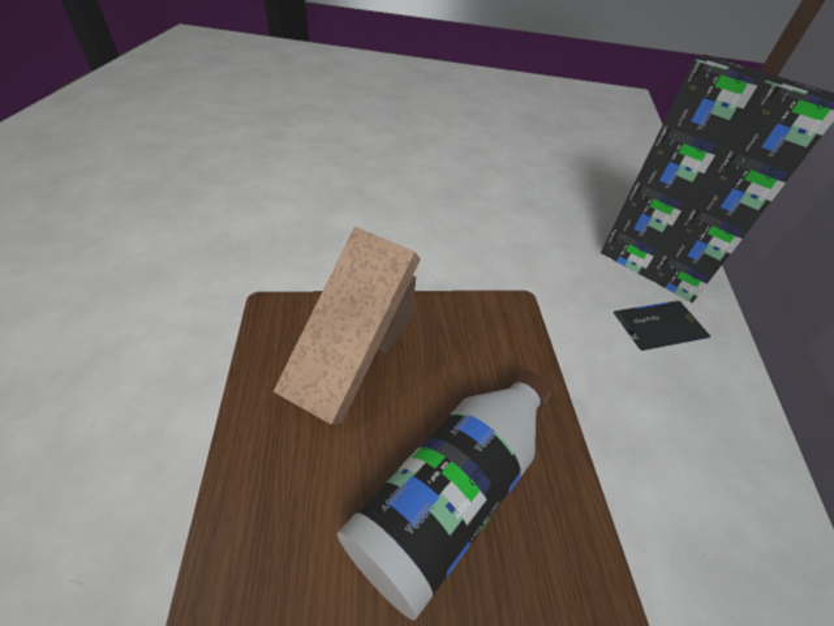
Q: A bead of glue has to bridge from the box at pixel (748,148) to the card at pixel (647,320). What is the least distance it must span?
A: 0.7 cm.
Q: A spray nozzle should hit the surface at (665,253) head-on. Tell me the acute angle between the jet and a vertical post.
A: 90 deg.
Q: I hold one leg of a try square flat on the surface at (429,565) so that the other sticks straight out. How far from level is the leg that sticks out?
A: 45 deg.
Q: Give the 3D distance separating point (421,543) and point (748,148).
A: 41.7 cm.
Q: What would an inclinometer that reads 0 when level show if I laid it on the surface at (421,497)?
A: 6 deg.
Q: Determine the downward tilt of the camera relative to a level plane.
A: 48 deg.
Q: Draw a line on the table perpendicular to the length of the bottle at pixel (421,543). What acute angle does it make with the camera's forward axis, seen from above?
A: 49 deg.
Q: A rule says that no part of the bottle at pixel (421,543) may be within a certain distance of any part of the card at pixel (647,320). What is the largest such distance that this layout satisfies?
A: 14.4 cm.
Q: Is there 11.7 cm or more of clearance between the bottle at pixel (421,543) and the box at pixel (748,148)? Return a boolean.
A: True
